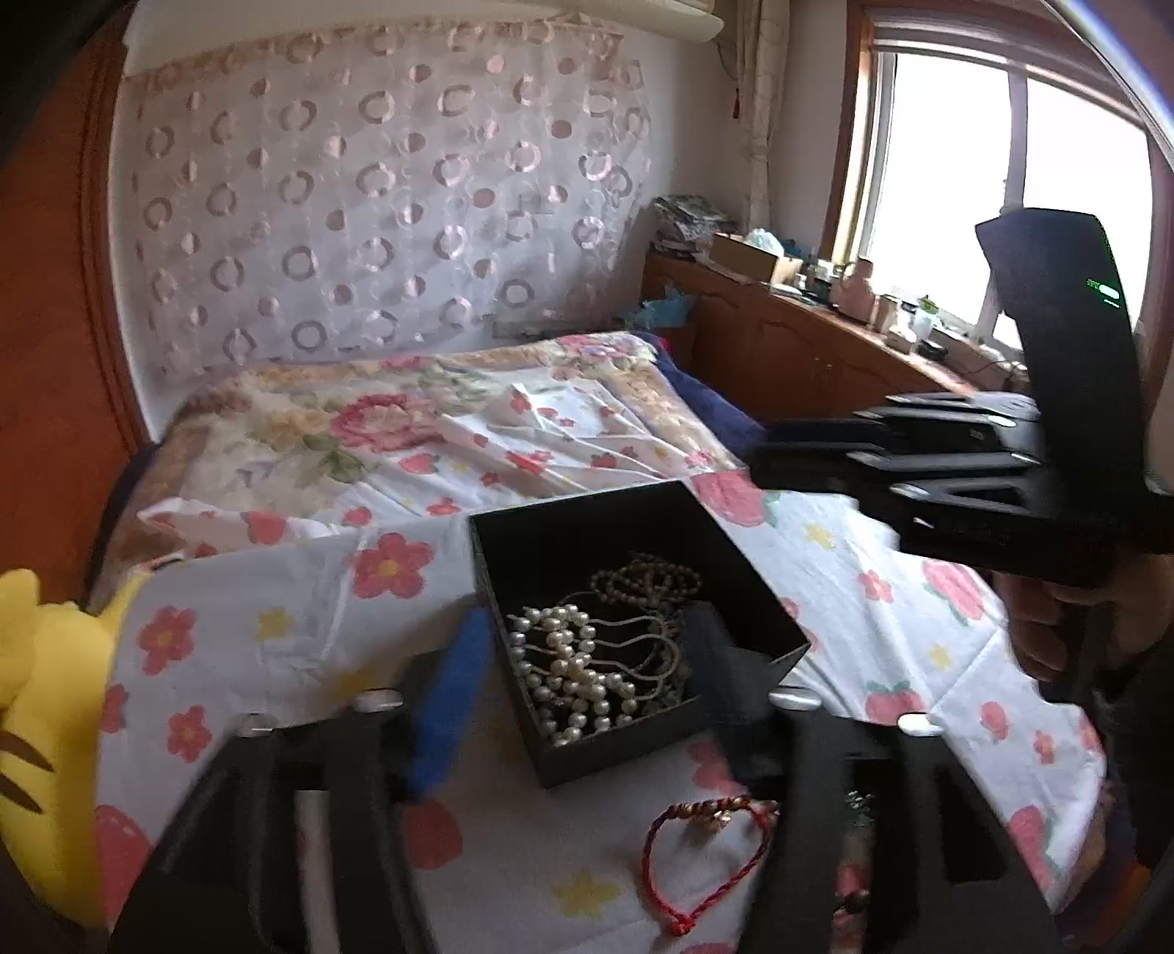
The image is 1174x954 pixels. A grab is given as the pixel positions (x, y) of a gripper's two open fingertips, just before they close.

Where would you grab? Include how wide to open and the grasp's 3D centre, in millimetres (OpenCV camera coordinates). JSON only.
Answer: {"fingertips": [[696, 789], [707, 838]], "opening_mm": 25, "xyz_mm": [50, 137, 158]}

